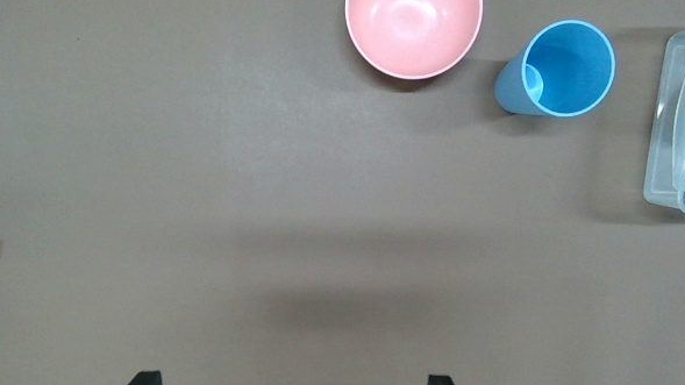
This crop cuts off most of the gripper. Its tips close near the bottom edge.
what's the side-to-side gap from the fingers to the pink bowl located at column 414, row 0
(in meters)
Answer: Probably 0.104 meters to the right.
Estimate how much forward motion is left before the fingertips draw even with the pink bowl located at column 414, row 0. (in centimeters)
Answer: 33.6 centimeters ahead.
